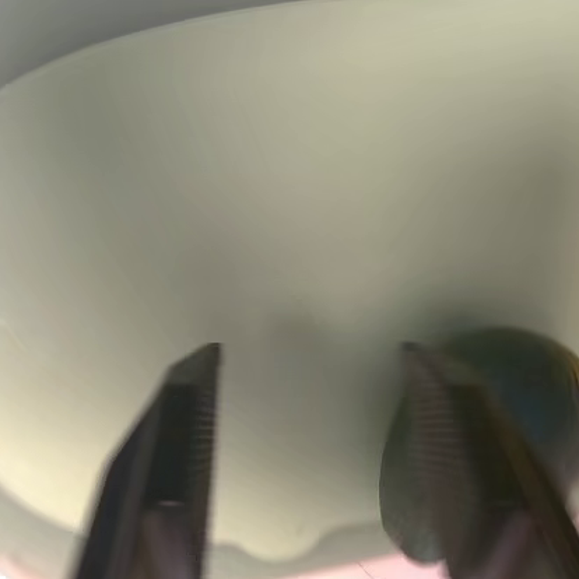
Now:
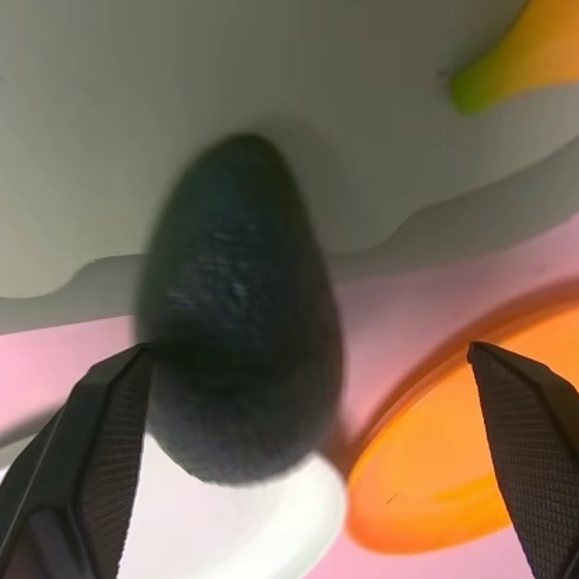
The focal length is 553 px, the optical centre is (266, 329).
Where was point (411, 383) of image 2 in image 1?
out of view
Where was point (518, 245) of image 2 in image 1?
out of view
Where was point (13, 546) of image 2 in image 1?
on the gripper
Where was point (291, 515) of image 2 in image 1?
out of view
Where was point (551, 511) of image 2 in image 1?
on the gripper
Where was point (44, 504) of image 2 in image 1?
on the gripper
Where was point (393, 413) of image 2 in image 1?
out of view
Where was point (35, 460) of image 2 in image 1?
on the gripper
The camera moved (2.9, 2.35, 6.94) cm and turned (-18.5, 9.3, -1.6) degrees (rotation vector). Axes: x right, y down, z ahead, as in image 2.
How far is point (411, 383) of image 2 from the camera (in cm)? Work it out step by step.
Same point in image 1: out of view, so can't triangulate
Depth: about 23.7 cm
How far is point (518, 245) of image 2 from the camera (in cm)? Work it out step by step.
Same point in image 1: out of view, so can't triangulate
Depth: about 20.1 cm
